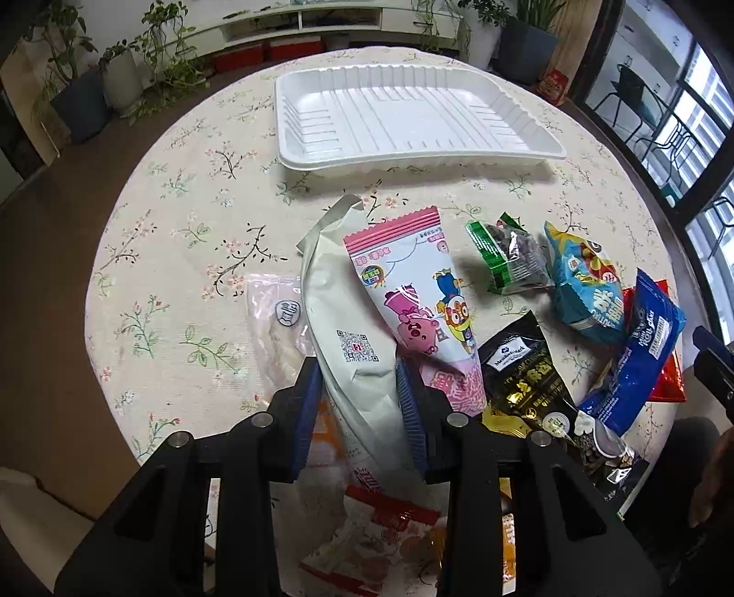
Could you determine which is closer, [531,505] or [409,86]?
[531,505]

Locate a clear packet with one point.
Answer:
(271, 312)

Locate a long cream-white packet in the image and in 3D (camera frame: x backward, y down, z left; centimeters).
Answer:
(340, 322), at (-13.4, 1.3, 0.9)

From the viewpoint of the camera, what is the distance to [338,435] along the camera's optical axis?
123 millimetres

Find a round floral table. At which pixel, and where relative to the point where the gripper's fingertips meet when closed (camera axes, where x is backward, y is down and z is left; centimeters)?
(184, 221), offset (-6.7, -9.6, 14.4)

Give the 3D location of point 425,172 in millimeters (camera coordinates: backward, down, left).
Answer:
(-226, -106, -58)

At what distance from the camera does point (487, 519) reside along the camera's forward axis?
0.041 m

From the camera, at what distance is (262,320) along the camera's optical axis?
0.544ft

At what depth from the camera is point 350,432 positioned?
117 mm

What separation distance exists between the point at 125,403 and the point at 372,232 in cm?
19.6

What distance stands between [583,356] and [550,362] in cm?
7.1

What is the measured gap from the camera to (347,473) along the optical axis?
130 millimetres

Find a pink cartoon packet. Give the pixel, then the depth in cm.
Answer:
(413,294), 13.0 cm

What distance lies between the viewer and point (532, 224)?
0.690 ft

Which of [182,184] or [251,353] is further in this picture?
[182,184]

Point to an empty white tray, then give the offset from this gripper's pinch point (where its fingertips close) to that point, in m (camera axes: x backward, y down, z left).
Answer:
[404,115], offset (-0.139, -0.236, -0.052)

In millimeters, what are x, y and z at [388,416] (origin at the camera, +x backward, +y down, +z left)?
(-117, 53, -13)

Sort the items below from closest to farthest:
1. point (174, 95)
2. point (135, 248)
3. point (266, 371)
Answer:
point (266, 371)
point (135, 248)
point (174, 95)

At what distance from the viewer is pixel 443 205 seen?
0.694 ft

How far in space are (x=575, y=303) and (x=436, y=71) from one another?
0.330m

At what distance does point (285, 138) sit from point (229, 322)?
147 mm

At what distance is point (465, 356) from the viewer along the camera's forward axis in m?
0.126
